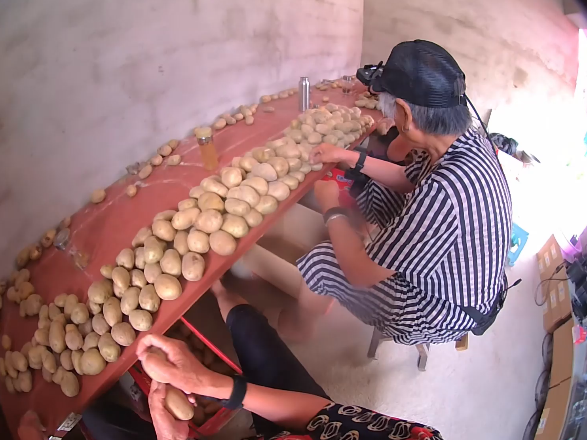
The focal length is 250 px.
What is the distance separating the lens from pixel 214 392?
26.2 centimetres

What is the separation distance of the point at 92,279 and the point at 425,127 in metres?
0.928

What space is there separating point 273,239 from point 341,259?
25.63 inches

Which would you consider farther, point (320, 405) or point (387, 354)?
point (387, 354)

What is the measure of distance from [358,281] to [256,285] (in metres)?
0.570

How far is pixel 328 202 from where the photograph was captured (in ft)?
2.064

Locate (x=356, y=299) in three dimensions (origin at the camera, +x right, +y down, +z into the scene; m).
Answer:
(0.154, 0.190, 0.551)

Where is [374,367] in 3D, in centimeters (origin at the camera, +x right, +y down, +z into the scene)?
(31.2, 54.6, 75.9)

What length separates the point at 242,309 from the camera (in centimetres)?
66.5

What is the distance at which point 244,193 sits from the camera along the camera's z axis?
675 millimetres

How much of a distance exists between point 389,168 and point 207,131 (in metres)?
0.651

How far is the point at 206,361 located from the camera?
724 mm

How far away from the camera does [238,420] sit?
2.013 feet

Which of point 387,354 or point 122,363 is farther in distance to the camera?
point 387,354

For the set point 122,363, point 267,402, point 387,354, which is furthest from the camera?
point 387,354

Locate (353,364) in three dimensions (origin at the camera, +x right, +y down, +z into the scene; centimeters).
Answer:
(22.9, 53.2, 77.1)

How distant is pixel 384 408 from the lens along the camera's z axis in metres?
0.664

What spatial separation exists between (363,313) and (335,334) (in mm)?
366

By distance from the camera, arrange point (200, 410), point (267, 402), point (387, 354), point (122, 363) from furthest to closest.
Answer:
point (387, 354)
point (200, 410)
point (122, 363)
point (267, 402)

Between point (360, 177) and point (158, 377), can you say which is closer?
point (158, 377)

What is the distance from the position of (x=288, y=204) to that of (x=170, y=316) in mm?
488

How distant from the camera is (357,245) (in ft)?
1.733

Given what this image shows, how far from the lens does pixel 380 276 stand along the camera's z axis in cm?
52.0
